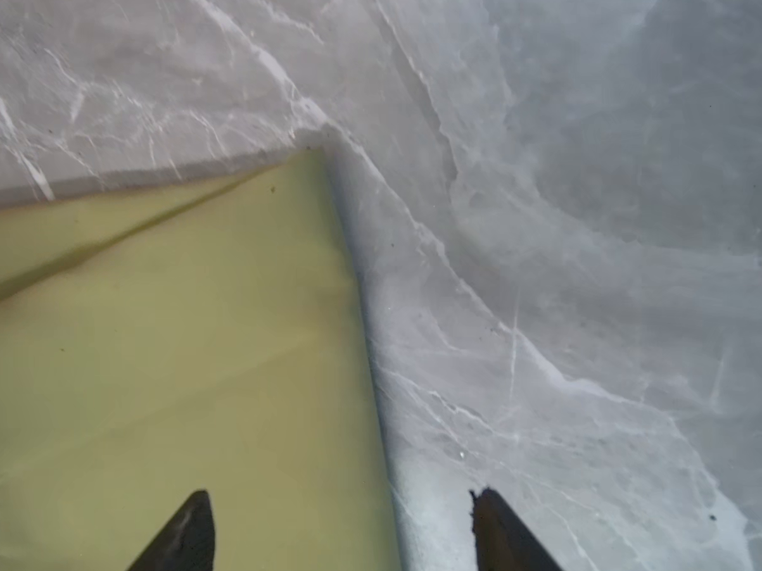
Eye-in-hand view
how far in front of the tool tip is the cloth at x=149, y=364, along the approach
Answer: 8.7 cm
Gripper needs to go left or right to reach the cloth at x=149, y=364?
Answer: left
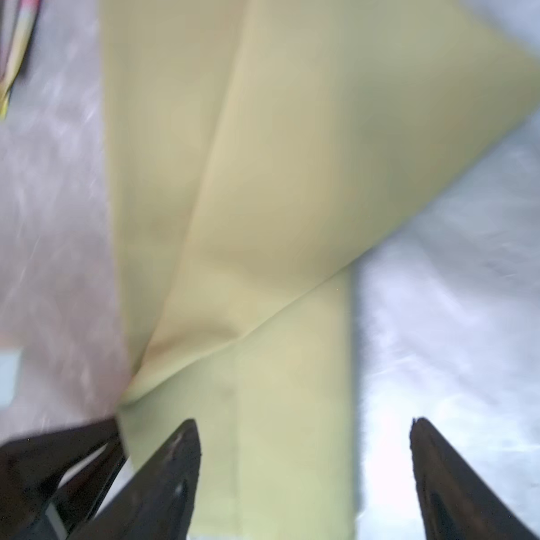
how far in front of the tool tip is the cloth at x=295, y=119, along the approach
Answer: 16.1 cm
